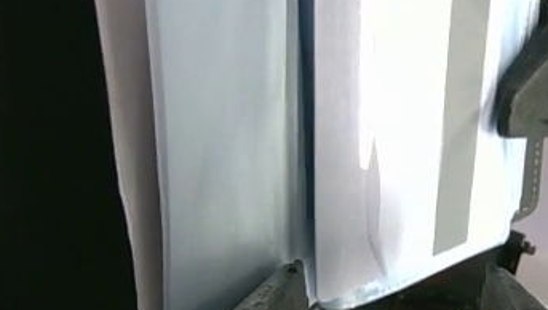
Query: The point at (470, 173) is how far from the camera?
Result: About 165 mm
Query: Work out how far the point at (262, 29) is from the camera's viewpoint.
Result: About 123 mm
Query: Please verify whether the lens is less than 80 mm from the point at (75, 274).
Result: No
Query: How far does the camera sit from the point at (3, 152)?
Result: About 106 mm
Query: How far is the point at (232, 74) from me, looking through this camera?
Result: About 119 mm
